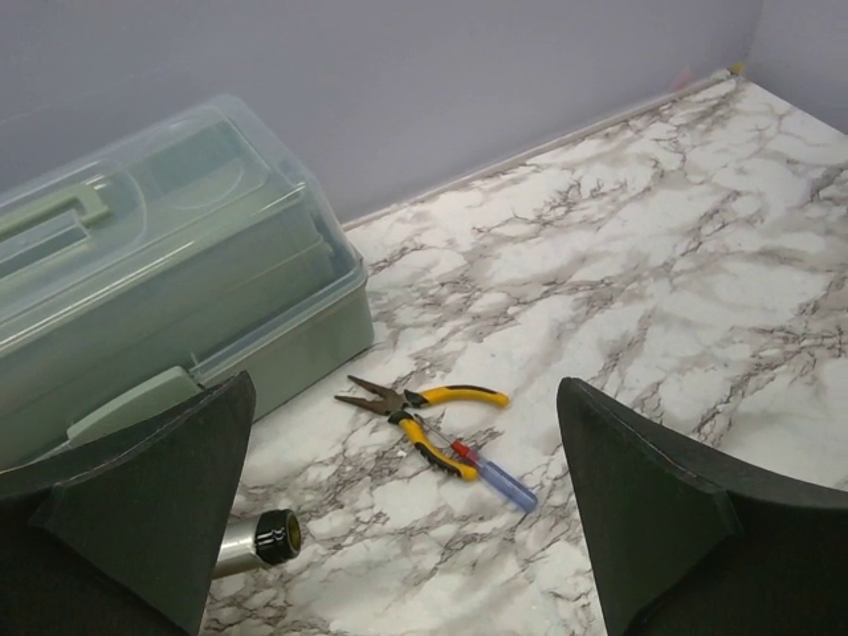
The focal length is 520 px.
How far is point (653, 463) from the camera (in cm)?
8.7
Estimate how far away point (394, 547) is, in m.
0.419
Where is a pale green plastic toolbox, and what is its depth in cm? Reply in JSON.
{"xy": [178, 261], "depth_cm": 35.9}
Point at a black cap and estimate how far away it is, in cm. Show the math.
Location: (278, 539)
Edge pixels: (278, 510), (278, 563)
Apparent size = 563 − 510 = 53 px
True size ≈ 2.7 cm
Depth = focal length × true size / apparent size = 520 × 2.7 / 53 = 26.5 cm
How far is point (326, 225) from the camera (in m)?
0.420
